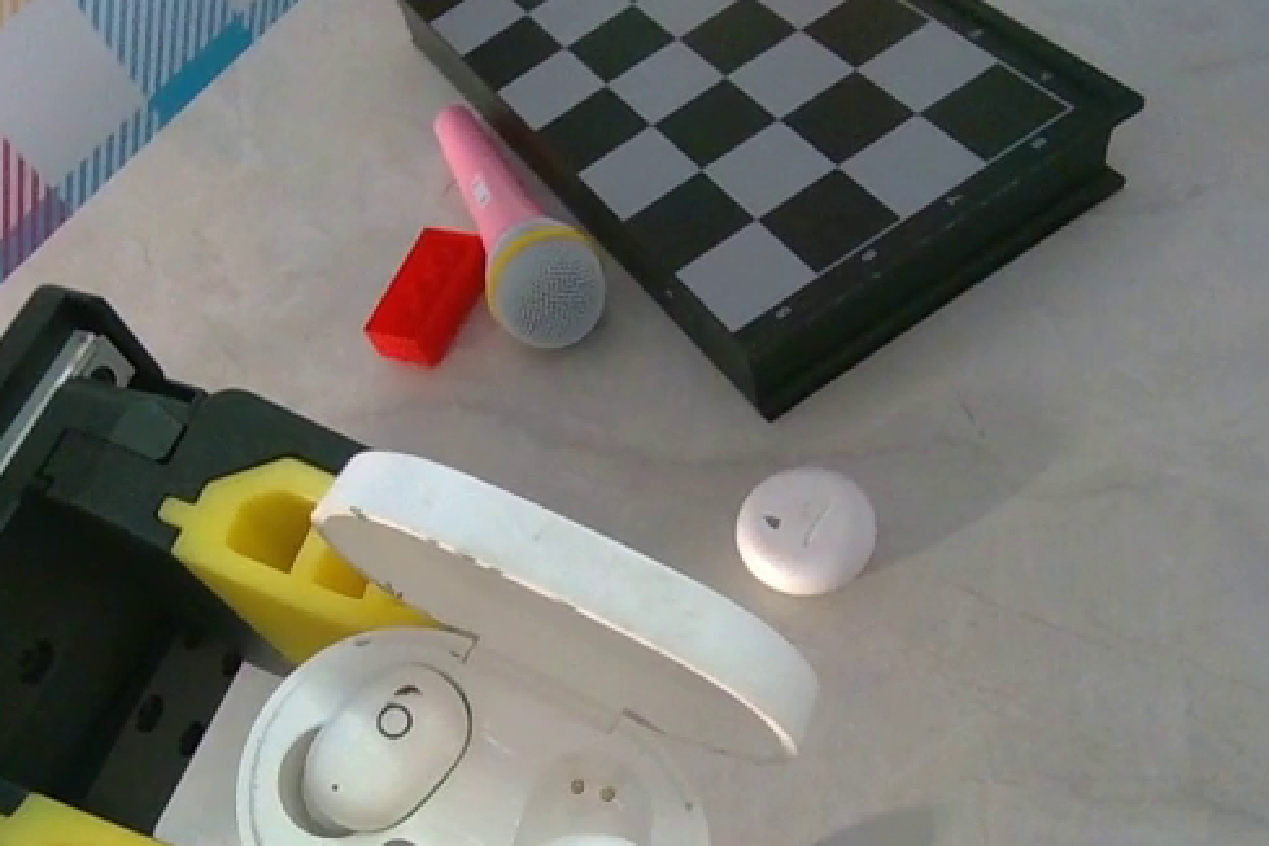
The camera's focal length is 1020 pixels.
Input: what depth is the charging case at
Use centimeters.
Output: about 11.9cm
Input: how wide the seated earbud is? Use centimeters.
Output: about 1.5cm
Input: What's farther from the viewpoint: the bare socket or the single chessboard?
Output: the single chessboard
Input: What's the real length of the seated earbud, longest dimension? Use centimeters.
Output: about 2.3cm
